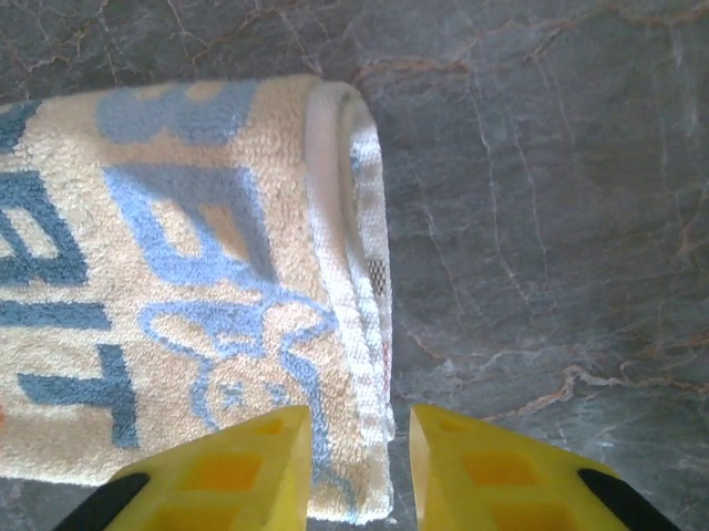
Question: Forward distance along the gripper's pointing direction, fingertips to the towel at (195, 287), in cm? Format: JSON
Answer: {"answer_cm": 3.0}

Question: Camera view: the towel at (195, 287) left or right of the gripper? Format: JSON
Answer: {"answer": "left"}

